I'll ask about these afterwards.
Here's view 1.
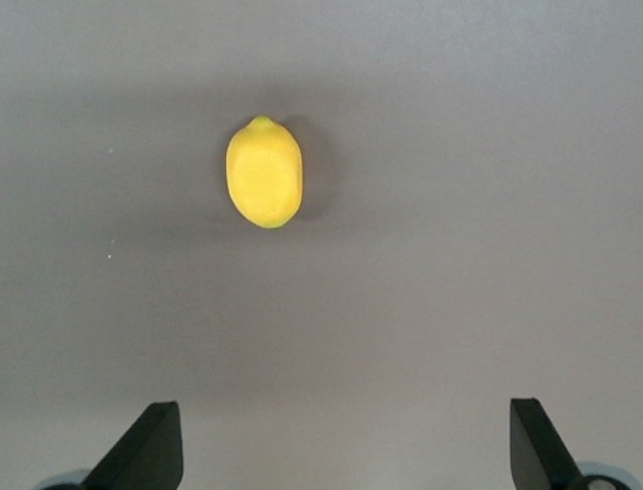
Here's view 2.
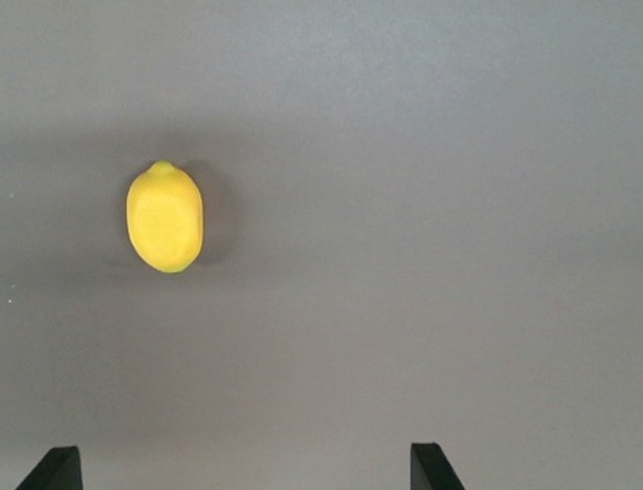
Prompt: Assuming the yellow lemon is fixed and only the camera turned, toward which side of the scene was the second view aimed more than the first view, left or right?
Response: Right

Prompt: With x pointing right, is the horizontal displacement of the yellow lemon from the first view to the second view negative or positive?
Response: Negative

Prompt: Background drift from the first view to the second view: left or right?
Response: Left

